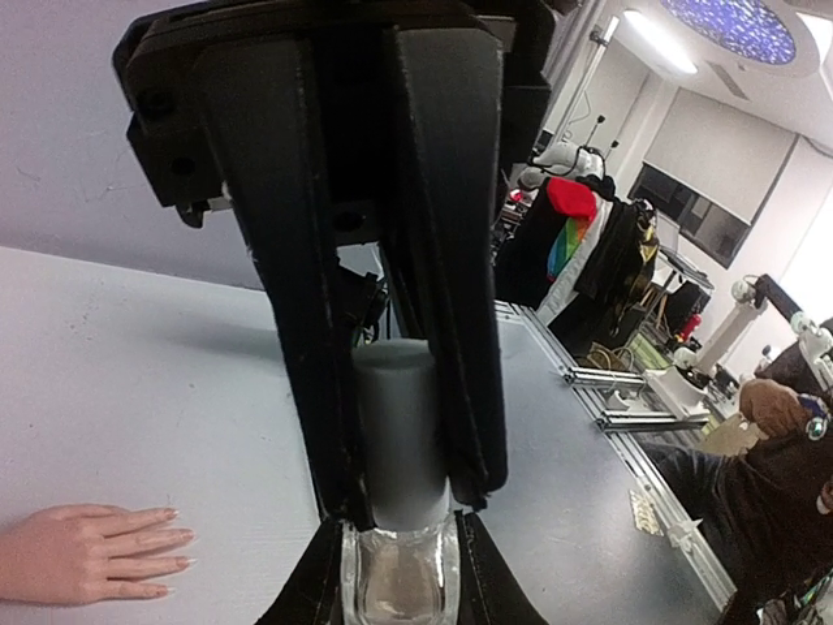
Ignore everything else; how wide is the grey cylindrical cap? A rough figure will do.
Just about 1 centimeter.
